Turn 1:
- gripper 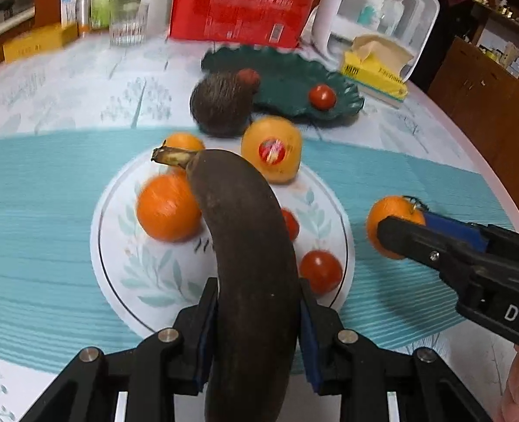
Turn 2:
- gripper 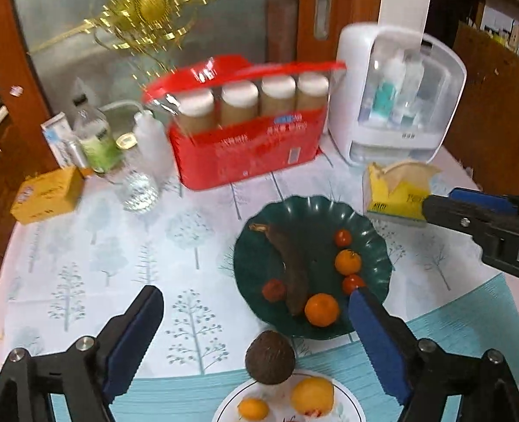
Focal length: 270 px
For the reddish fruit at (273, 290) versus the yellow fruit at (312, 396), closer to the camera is the yellow fruit.
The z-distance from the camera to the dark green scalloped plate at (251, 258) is 0.397 m.
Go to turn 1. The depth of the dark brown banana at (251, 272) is 0.099 m.
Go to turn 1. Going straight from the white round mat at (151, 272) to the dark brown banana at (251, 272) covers 0.092 m.
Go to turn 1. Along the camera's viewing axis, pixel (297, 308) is 0.100 m out.
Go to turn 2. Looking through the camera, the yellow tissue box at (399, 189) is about 0.424 m away.
